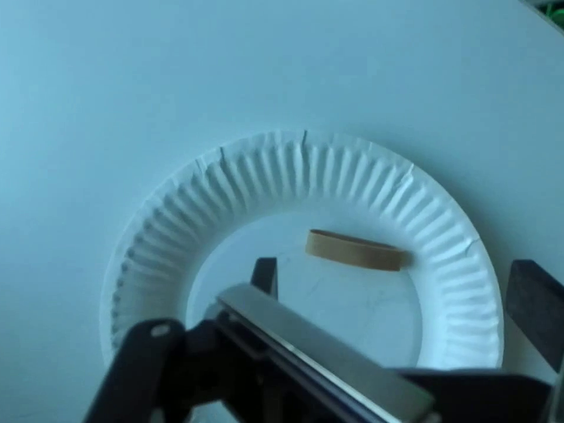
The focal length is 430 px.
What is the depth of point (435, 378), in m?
0.092
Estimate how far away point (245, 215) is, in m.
0.254
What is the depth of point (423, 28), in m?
0.232
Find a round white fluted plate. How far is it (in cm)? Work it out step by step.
Pixel: (288, 183)
Edge pixels: (118, 245), (485, 251)
Size in pixels = √((485 − 118)² + (251 − 245)²) = 367 px
True size ≈ 21.3 cm
Distance = focal length × true size / size in pixels = 430 × 21.3 / 367 = 25.0 cm
